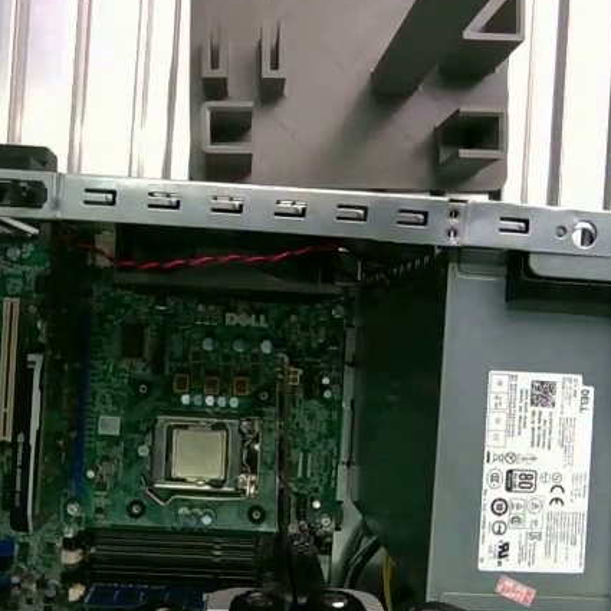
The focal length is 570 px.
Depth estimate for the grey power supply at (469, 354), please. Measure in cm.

Roughly 21.8 cm.

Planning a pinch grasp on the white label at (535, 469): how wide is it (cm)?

Approximately 4.2 cm.

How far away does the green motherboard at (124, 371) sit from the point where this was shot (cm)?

Depth: 35.3 cm.

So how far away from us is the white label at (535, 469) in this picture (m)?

Approximately 0.219 m.

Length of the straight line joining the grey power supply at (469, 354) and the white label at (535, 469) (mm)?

~52 mm

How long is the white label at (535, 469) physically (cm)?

Roughly 7.8 cm at its longest.

